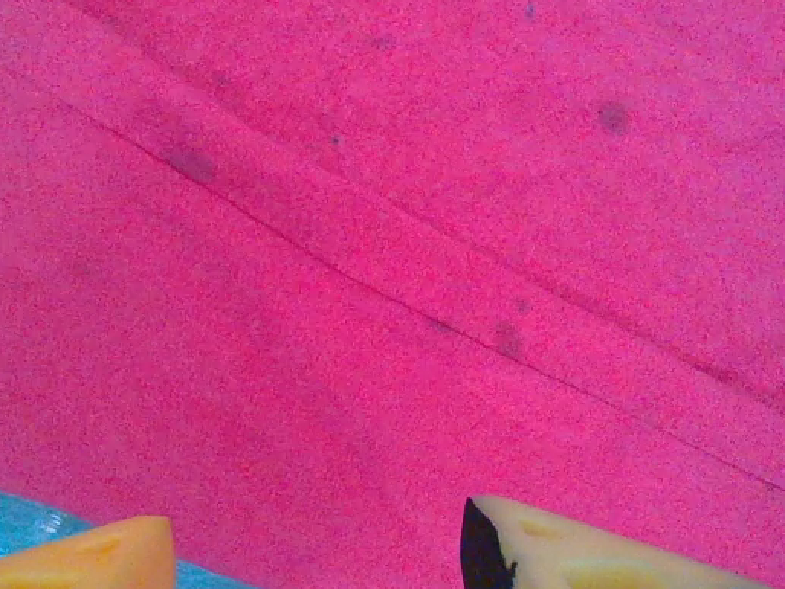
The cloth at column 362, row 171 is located 11.6 centimeters from the end effector's fingertips.
